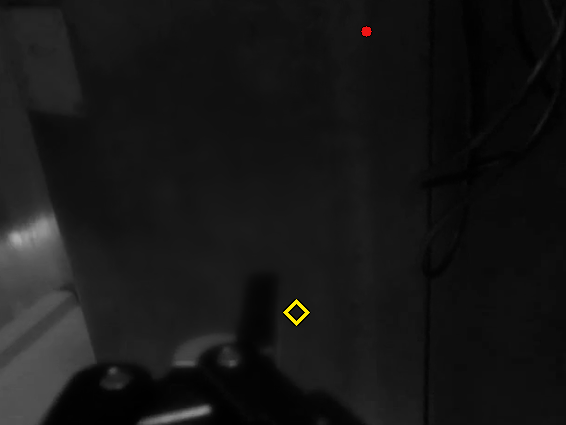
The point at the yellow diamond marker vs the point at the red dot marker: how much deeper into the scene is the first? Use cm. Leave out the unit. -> 12.4
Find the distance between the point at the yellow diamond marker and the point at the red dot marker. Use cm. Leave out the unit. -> 22.1
